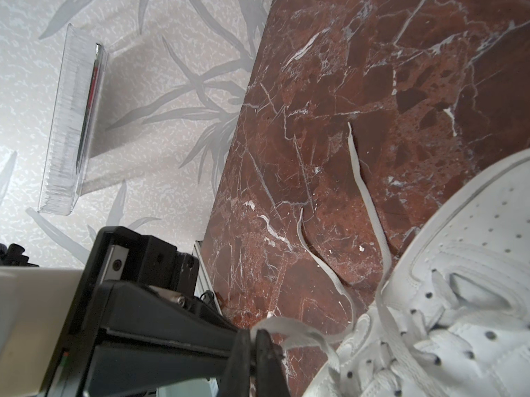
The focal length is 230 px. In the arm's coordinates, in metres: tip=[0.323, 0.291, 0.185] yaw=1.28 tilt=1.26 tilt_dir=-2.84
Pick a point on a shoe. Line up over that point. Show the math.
Shoe: at (501, 284)
Where the gripper would land: (385, 333)
Error right in the image ≈ 0.054 m
Error up in the image ≈ 0.019 m
Image right, in the arm's axes = (cos(yaw), sin(yaw)) = (cos(1.28), sin(1.28)) = (0.287, 0.958)
Image up, in the arm's axes = (-sin(yaw), cos(yaw)) = (-0.958, 0.287)
Move = error right · image right + error up · image up = 0.054 · (0.287, 0.958) + 0.019 · (-0.958, 0.287) = (-0.003, 0.057) m
New position = tip + move = (0.323, 0.291) + (-0.003, 0.057) = (0.320, 0.348) m
Distance to move = √((-0.003)² + 0.057²) = 0.057 m
Lined up already (within 0.02 m)? 0.057 ≥ 0.02, so no
